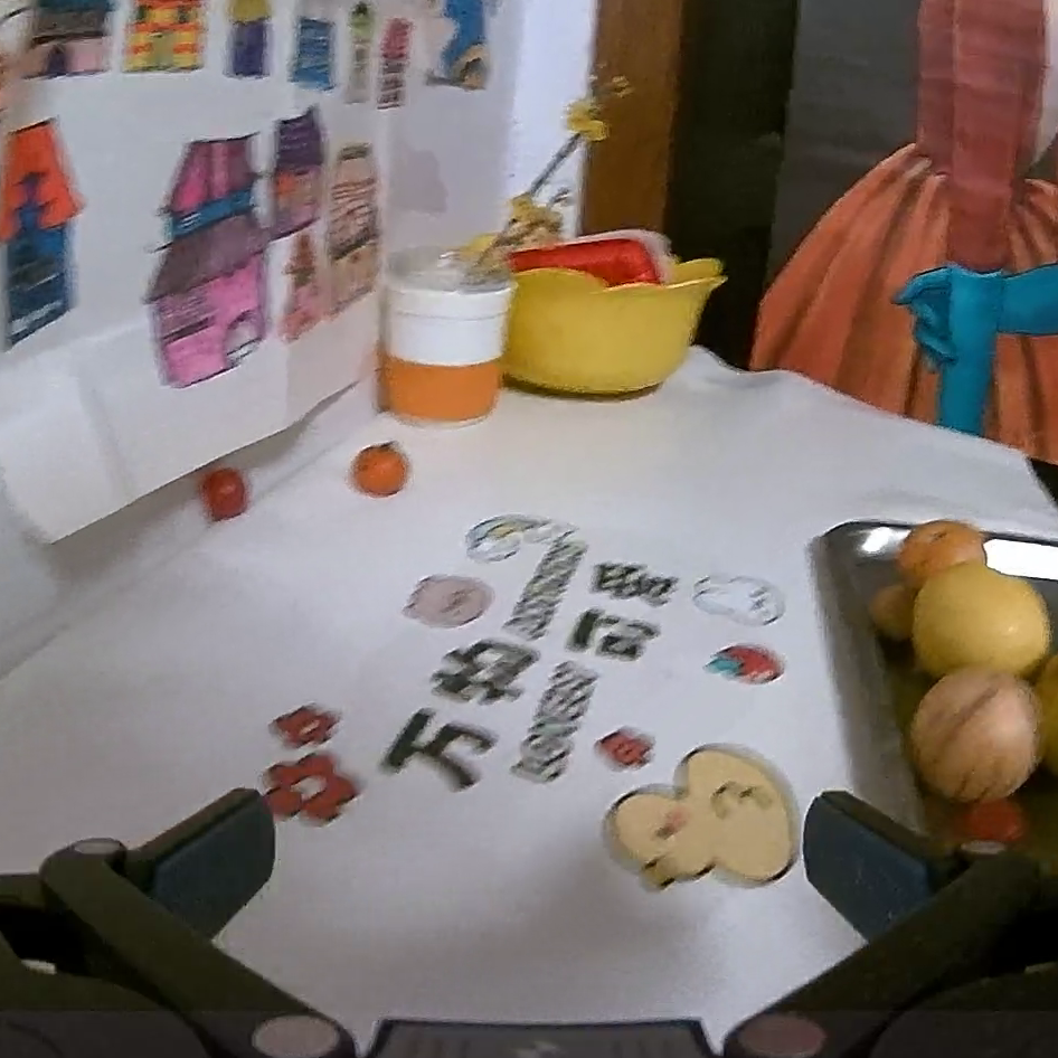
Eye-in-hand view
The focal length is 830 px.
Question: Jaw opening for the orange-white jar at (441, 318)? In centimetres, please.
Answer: 7.8

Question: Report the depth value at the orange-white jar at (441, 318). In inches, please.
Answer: 19.2

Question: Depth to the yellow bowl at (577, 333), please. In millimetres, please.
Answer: 553

